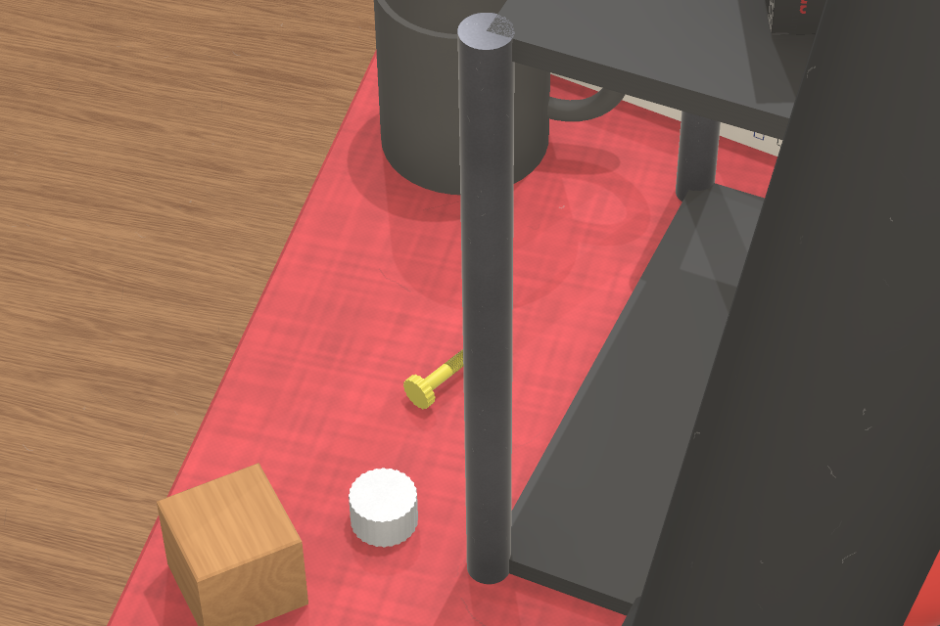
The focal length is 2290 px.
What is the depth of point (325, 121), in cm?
221.4
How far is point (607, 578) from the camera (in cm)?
86.9
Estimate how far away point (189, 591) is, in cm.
85.6
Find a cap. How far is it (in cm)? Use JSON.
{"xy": [383, 507], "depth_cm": 88.5}
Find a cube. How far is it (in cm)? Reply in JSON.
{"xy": [234, 550], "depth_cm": 84.0}
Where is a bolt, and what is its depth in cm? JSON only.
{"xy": [426, 385], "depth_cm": 93.0}
